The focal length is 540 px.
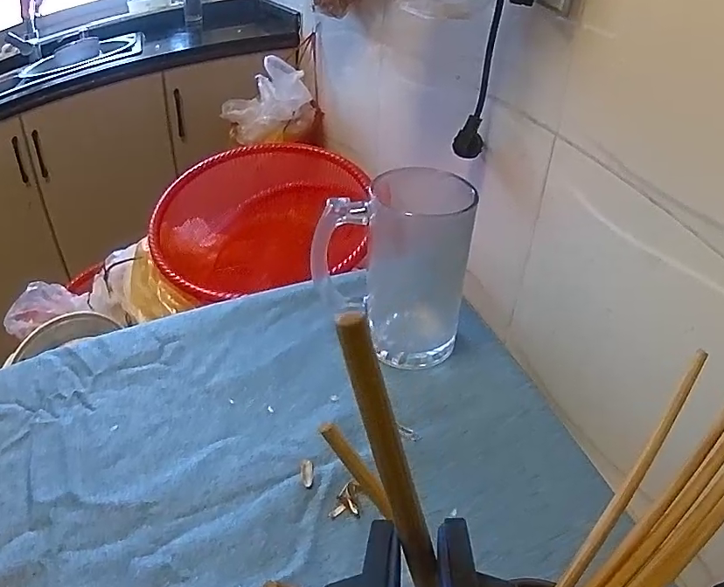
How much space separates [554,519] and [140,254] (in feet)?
2.170

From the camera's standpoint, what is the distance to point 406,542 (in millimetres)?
102

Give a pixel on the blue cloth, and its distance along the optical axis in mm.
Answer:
(31, 514), 325 mm

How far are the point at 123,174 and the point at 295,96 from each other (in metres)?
0.510

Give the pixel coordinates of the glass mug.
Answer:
[420, 270]

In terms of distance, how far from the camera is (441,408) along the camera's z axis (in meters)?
0.415

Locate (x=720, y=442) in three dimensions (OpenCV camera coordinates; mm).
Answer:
(139, 53, 169)

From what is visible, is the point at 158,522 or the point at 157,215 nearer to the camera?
the point at 158,522

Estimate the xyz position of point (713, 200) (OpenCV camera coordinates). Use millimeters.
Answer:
(263, -84, 345)

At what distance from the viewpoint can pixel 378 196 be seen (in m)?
0.391

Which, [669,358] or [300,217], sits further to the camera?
[300,217]

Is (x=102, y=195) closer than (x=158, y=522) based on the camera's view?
No

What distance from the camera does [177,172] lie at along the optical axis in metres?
1.341

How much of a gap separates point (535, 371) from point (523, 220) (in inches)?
7.32

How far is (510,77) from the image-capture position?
55.1cm

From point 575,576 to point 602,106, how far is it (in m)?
0.402

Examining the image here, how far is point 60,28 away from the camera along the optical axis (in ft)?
4.704

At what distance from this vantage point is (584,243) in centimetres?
50.1

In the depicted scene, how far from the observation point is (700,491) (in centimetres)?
16.6
